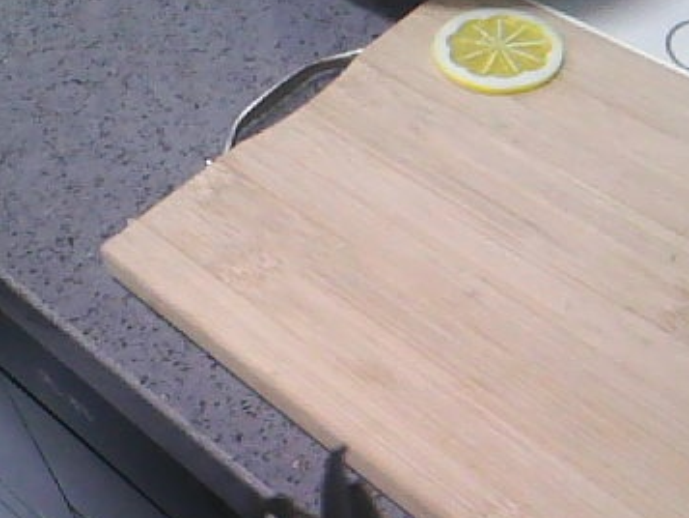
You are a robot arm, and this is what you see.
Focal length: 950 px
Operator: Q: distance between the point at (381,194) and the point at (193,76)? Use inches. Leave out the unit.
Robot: 5.1
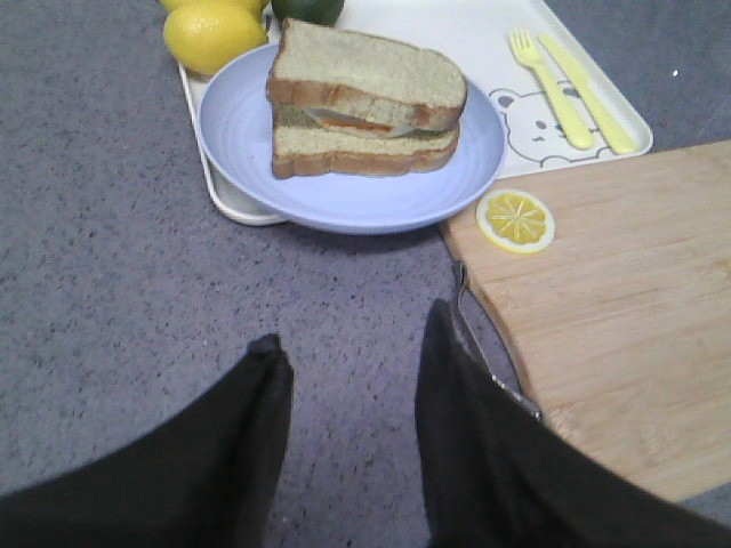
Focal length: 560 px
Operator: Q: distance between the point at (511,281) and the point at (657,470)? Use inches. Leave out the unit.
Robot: 5.2
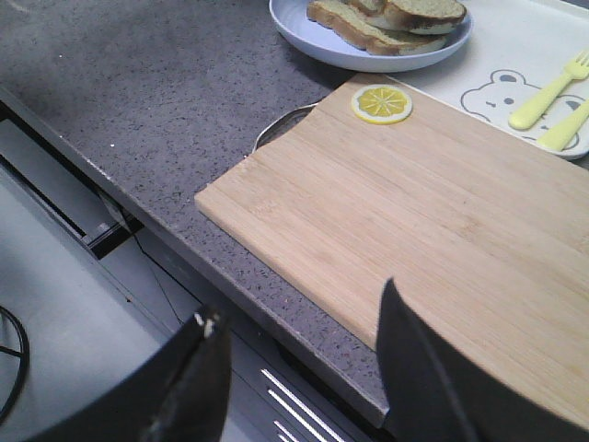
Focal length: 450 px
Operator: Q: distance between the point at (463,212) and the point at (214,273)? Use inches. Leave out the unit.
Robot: 7.9
